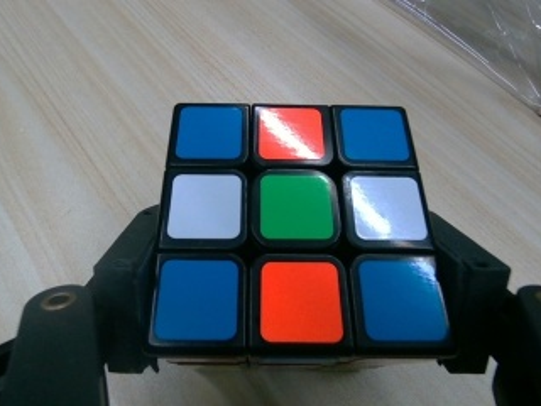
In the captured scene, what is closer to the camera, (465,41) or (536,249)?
(536,249)

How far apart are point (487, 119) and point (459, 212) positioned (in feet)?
0.171

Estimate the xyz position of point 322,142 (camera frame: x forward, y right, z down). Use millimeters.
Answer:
(87, 12, -14)

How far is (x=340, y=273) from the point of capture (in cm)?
7.3

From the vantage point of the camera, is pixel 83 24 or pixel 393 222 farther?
pixel 83 24

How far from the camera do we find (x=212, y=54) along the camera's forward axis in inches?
6.88

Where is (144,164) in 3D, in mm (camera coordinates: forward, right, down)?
(145, -50, -15)

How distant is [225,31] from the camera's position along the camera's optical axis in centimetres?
18.3

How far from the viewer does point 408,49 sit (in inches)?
7.26

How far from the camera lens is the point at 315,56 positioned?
178mm

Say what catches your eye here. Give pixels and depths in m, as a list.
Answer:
- colour cube (295, 224): 0.078 m

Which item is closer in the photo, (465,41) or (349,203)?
(349,203)

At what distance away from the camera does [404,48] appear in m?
0.185

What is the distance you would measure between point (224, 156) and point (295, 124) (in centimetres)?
1.9

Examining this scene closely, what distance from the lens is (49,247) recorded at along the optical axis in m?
0.126

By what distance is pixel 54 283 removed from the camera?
0.121 metres

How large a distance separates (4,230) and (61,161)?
3.3cm
